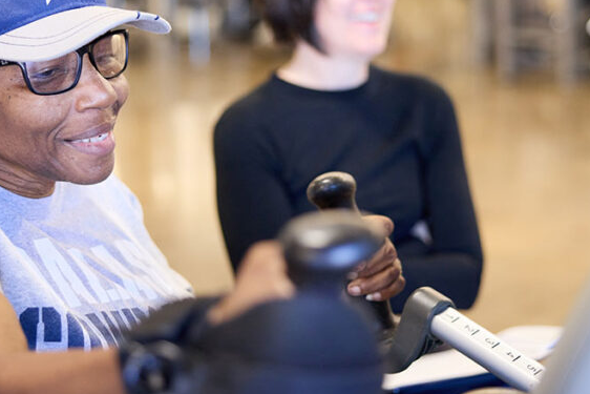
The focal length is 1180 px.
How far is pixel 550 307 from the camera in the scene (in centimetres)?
375

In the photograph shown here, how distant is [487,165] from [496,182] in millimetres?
289

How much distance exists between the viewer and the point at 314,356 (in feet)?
2.37

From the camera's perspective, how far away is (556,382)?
0.84 m

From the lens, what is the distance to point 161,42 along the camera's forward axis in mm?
9382

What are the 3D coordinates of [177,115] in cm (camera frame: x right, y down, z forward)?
(-67, -47, 674)

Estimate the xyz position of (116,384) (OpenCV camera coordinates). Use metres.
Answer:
(-0.12, 0.13, 0.81)

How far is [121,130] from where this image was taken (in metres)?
6.37

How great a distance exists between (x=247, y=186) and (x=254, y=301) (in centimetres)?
132

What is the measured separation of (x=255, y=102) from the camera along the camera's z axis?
2158mm

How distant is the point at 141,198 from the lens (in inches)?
199

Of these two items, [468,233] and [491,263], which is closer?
[468,233]

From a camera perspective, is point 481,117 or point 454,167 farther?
point 481,117

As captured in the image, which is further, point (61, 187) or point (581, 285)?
point (581, 285)

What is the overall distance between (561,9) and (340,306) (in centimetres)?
693

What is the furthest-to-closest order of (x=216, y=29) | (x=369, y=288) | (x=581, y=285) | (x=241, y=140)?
(x=216, y=29)
(x=581, y=285)
(x=241, y=140)
(x=369, y=288)

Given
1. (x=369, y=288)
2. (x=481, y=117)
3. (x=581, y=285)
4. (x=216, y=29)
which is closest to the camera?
(x=369, y=288)

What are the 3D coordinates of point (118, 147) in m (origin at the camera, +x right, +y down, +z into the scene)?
(-0.89, -0.25, 5.92)

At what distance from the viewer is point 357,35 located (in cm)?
219

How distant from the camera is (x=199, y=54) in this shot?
8.93 metres

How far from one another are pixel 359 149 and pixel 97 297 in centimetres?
90

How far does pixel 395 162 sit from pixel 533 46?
5.85m

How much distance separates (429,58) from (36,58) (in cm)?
735
